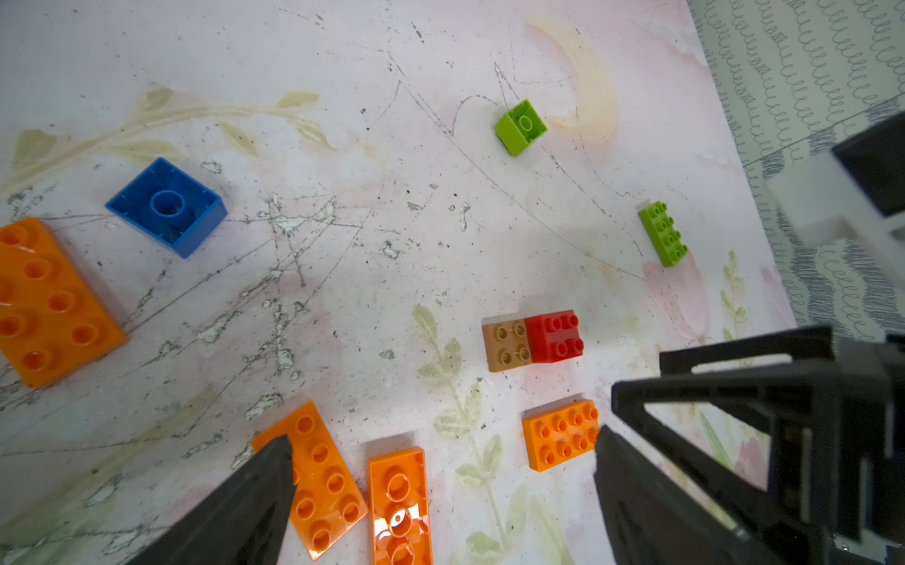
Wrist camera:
[request] Say whether the red square at [554, 342] is less than 30 cm from the pincer tips.
A. Yes
B. No
[reply] A.
[request] Could you work out how far sideways the hand needs to shift to line up with the orange brick at [328, 504]?
A. left 6 cm
B. right 6 cm
[reply] A.
[request] Can you tell me the distance from the gripper's fingers to the green square at [520, 128]?
A. 40 cm
B. 25 cm
[reply] B.
[request] how far in front of the tool tip is the orange brick at [328, 504], along the approach
A rough figure will do.
[reply] 3 cm
[request] Along the gripper frame's vertical axis, how far is the orange brick at [328, 504] from where the gripper points?
A. up 8 cm
B. down 8 cm
[reply] B.
